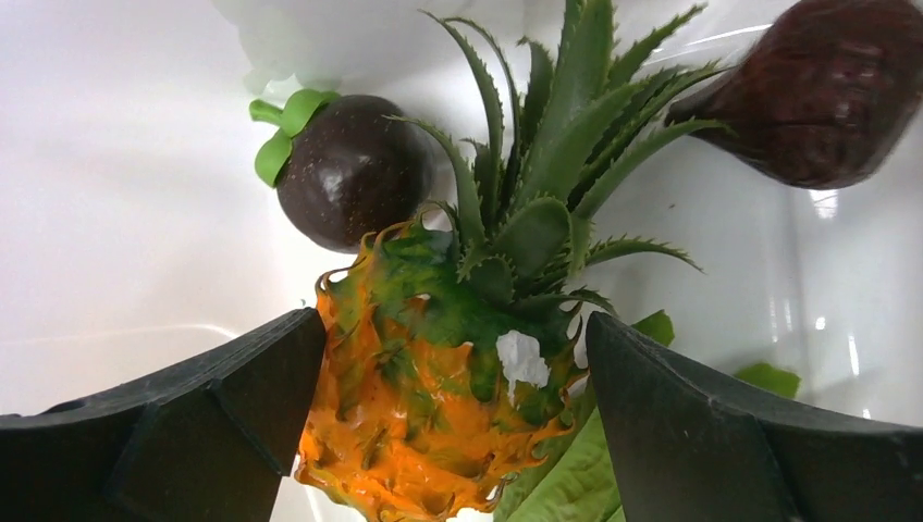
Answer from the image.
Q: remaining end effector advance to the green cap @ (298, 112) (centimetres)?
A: 6.9cm
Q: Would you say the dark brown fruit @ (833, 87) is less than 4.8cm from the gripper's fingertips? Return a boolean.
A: False
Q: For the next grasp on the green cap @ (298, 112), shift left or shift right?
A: Left
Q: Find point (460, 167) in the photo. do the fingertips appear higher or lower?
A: Lower
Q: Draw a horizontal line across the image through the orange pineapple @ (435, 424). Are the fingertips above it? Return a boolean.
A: True
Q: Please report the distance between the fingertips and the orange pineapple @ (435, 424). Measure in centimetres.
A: 3.9cm
